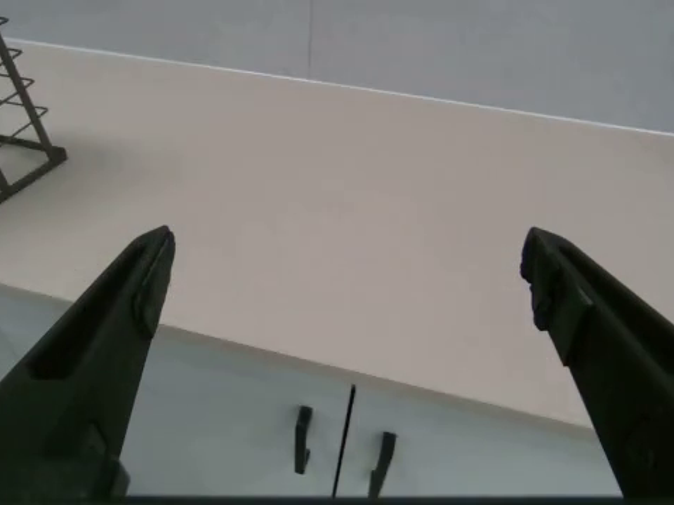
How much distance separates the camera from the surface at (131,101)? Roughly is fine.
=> 26 inches.
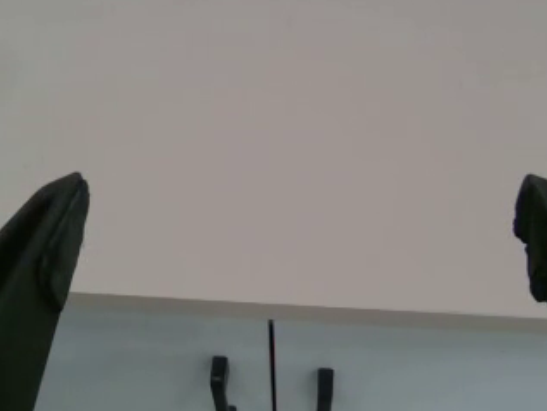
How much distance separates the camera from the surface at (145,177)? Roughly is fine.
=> 17 inches.
